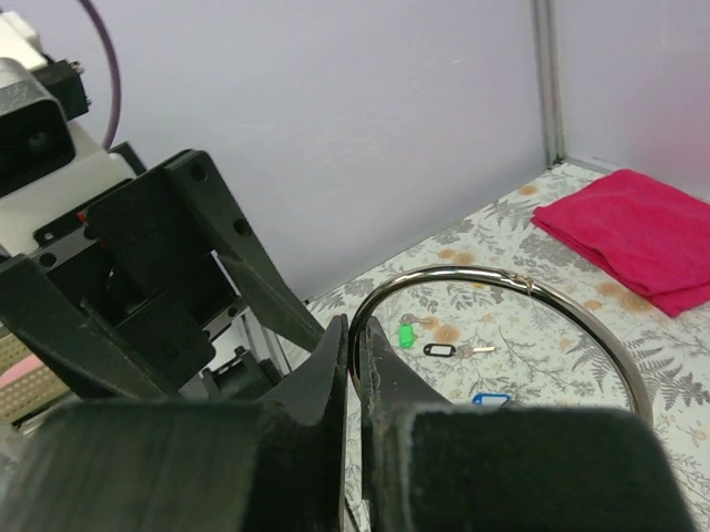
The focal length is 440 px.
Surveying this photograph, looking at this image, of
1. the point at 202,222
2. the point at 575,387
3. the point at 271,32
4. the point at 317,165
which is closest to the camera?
the point at 202,222

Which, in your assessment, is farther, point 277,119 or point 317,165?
point 317,165

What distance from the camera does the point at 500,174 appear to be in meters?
0.957

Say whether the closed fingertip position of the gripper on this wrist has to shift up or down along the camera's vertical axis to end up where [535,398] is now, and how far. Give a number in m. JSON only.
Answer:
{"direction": "down", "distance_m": 0.138}

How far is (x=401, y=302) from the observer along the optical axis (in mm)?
749

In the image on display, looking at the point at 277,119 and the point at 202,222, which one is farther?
the point at 277,119

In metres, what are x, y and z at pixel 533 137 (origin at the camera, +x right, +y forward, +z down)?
(0.381, 0.946, -0.292)

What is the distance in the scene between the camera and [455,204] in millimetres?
947

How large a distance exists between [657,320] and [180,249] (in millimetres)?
591

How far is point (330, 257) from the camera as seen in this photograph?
888 mm

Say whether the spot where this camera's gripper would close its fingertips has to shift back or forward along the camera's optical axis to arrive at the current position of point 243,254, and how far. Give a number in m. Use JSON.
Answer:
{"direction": "forward", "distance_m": 0.053}

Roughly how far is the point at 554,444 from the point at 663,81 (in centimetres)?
86.2

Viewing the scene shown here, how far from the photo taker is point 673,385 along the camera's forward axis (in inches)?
19.12

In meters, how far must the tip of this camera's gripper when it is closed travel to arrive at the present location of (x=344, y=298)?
0.659

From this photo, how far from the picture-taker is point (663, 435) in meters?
0.449

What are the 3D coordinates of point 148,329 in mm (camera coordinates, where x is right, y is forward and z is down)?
(-101, 207, 28)

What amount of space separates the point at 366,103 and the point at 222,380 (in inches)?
20.89

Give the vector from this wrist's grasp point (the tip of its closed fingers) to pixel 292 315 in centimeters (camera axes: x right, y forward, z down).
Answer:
(-3.0, 5.1, 0.2)

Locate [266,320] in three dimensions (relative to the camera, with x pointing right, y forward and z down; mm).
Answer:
(-48, 225, 26)

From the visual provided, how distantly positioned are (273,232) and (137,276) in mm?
626

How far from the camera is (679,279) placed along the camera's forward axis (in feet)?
1.873

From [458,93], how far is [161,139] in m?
0.542

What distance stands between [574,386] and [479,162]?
54.3cm

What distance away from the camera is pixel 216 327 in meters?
0.237

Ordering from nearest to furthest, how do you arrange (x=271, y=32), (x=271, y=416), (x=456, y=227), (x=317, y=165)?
(x=271, y=416) → (x=271, y=32) → (x=317, y=165) → (x=456, y=227)

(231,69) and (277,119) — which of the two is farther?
(277,119)

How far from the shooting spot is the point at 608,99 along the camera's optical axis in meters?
0.791
